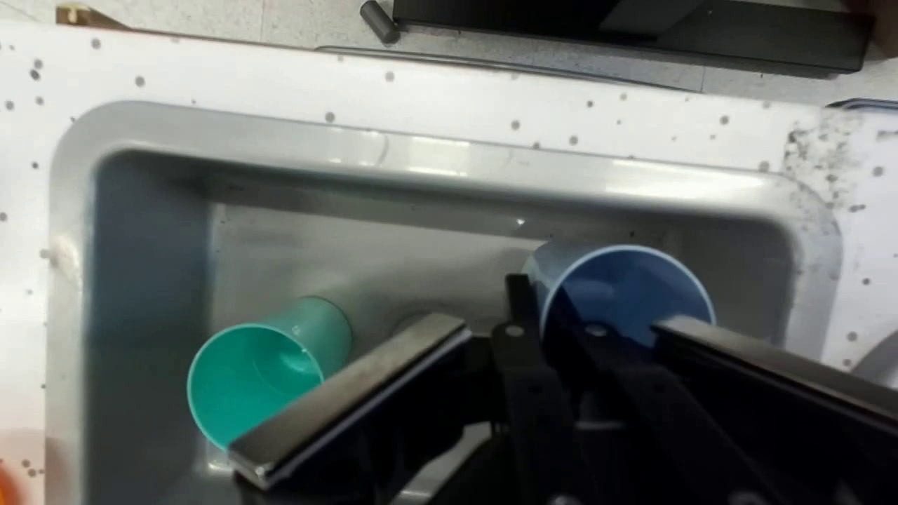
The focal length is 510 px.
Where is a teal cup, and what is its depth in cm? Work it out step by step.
Pixel: (269, 358)
Edges: (191, 411), (339, 310)
Size in pixels = sqrt((339 - 191)^2 + (411 - 310)^2) = 179 px
True size ≈ 7.4 cm
Distance = focal length * true size / size in pixels = 510 * 7.4 / 179 = 21.1 cm
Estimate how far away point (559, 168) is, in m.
0.167
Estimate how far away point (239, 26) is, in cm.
69.8
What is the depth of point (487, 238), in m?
0.242
